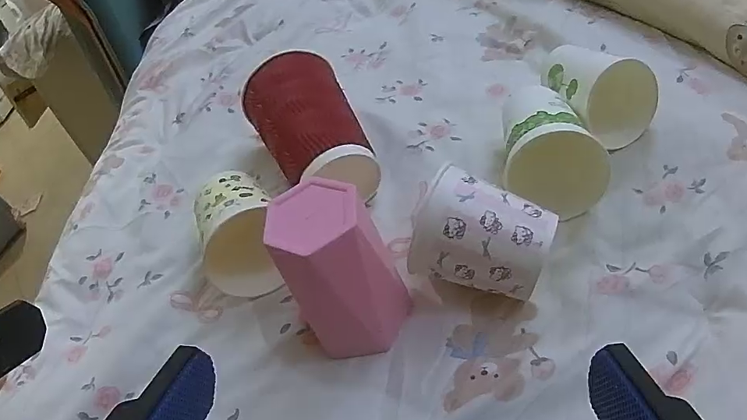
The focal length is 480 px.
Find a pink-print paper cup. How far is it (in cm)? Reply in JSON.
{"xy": [483, 240], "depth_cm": 24.9}
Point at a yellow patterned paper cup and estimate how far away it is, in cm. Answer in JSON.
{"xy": [234, 232], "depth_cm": 28.2}
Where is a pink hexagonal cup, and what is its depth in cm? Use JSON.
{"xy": [339, 271], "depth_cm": 22.7}
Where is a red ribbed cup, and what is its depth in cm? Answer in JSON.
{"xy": [304, 119], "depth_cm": 33.9}
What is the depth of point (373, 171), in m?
0.336
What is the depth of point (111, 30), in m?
0.554
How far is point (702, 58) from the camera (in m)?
0.372
